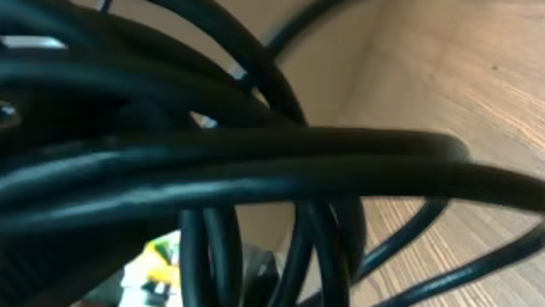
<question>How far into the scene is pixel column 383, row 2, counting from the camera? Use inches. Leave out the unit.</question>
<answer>34.6</answer>
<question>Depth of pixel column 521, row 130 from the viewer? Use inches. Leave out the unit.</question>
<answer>18.1</answer>
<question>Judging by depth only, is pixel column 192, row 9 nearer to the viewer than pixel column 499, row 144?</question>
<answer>Yes.</answer>
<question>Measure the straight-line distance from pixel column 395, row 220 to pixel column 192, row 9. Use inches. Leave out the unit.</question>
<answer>22.1</answer>
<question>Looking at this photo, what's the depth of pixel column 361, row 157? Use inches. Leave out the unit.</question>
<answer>3.2</answer>
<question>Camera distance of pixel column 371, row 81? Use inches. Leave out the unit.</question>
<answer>32.7</answer>
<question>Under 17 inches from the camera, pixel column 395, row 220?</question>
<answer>No.</answer>
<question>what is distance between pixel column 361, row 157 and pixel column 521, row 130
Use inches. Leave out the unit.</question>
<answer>17.0</answer>
